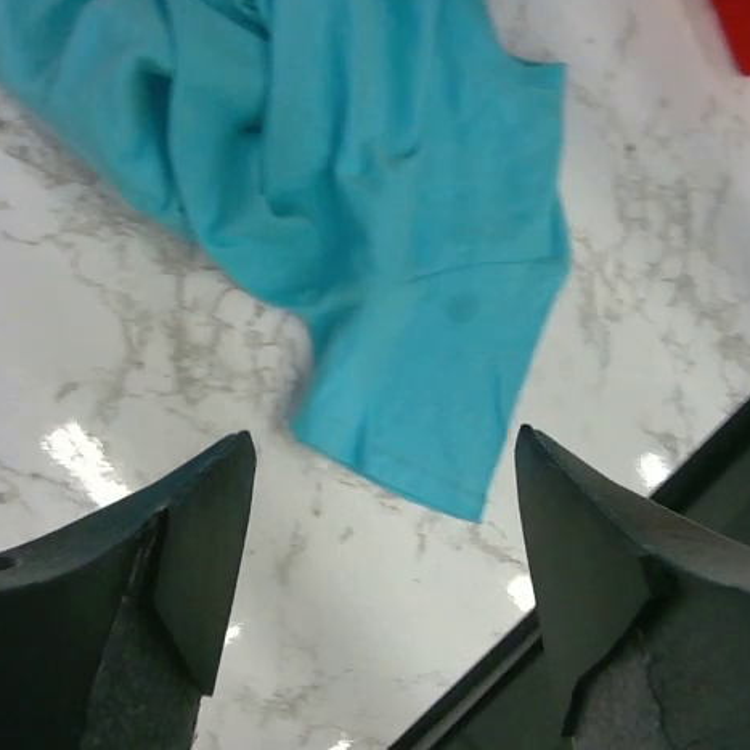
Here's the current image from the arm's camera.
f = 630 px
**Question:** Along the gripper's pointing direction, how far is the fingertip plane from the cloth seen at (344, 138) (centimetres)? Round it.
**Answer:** 25 cm

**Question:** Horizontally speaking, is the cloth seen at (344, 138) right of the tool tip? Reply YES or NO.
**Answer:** NO

